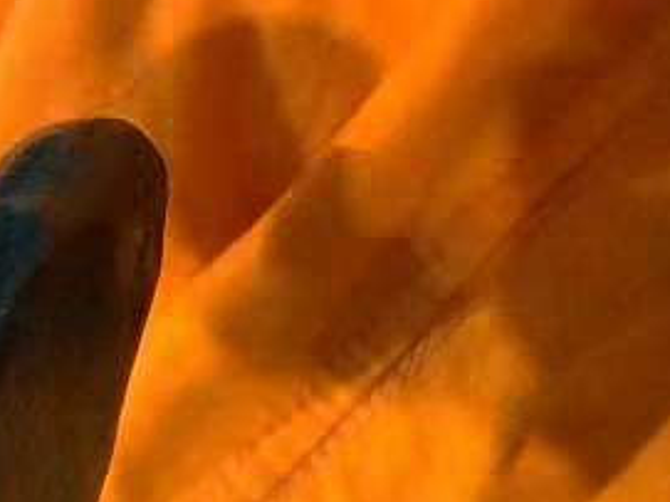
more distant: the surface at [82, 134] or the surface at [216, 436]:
The surface at [216, 436]
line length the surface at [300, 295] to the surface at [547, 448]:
33mm
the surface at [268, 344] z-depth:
110mm
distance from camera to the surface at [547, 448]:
113mm
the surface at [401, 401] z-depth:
114mm
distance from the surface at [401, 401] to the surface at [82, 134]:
46mm
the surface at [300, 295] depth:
107mm
